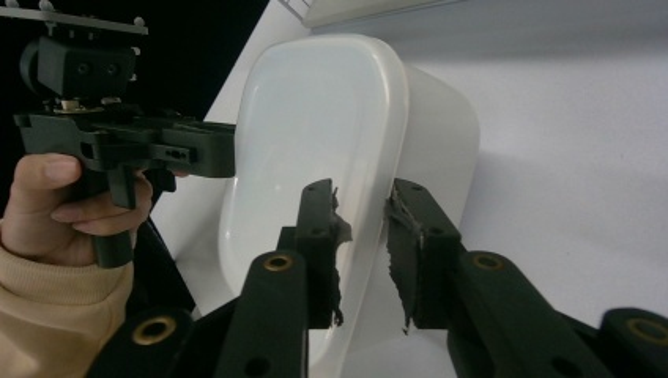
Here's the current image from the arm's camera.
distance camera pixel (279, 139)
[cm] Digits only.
14.8
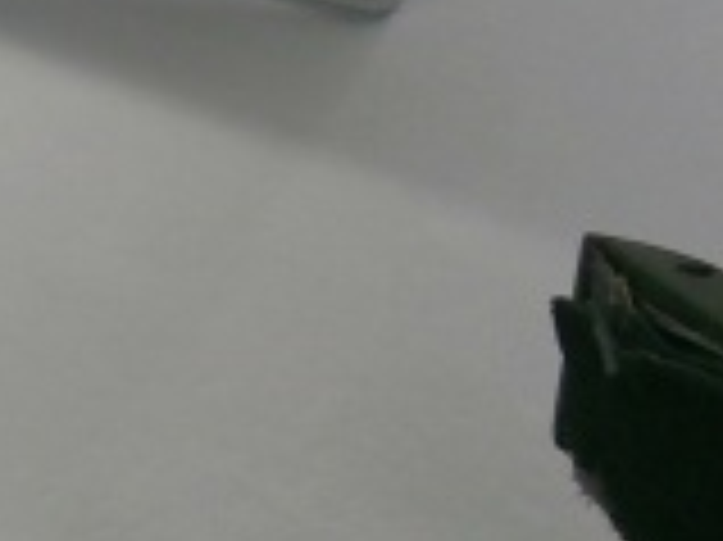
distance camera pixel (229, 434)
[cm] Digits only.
19.2
